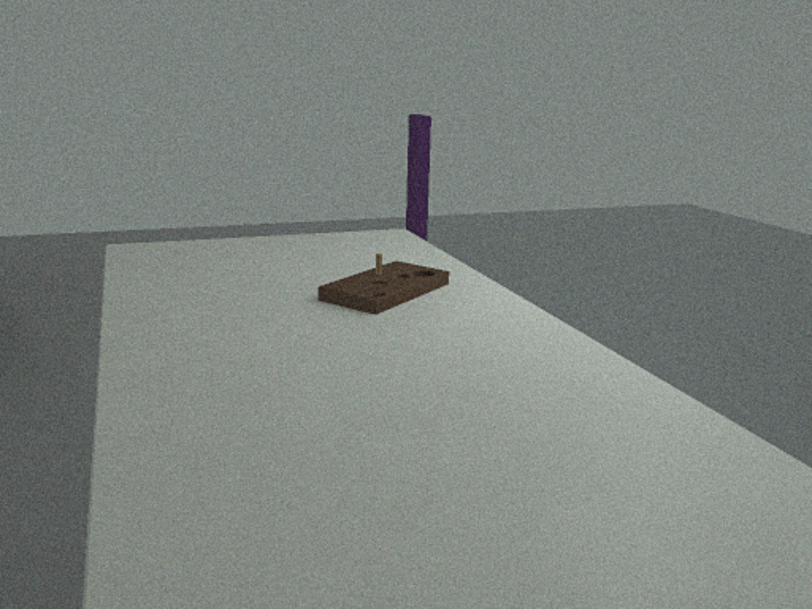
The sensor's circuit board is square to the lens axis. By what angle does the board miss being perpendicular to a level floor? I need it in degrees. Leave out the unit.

18

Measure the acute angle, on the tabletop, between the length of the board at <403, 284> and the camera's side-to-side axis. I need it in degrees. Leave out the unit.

56

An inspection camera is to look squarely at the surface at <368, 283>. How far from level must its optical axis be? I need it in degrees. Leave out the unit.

89

